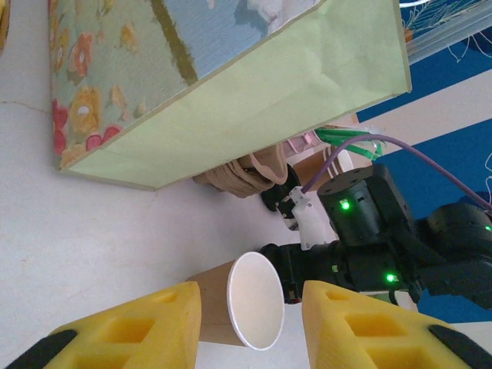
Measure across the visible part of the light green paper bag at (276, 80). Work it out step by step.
True size ≈ 24.2 cm
Opposite edges: (82, 158), (402, 31)
Size in the image = sqrt((402 - 82)^2 + (158 - 31)^2) = 344 px
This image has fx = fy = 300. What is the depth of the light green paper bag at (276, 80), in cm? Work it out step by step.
Distance from the camera = focal length * true size / size in the image = 300 * 24.2 / 344 = 21.1 cm
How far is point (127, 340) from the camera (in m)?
0.072
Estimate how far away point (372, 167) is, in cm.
29.6
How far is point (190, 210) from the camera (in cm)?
37.7
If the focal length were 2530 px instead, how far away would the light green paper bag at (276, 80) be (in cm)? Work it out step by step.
Distance from the camera = focal length * true size / size in the image = 2530 * 24.2 / 344 = 178.0 cm
